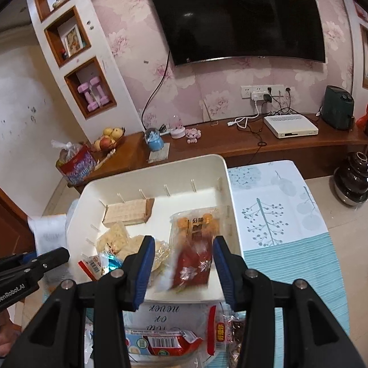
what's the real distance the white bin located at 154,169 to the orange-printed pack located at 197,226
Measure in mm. Around 142 millimetres.
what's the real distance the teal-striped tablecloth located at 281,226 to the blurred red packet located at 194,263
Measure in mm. Around 175 millimetres.
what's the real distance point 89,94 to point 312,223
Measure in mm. Around 1361 millimetres.
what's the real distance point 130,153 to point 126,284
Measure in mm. Around 940 millimetres.
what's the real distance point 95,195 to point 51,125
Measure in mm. Around 2228 millimetres.
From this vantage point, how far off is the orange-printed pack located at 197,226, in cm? Depth: 27.4 centimetres.
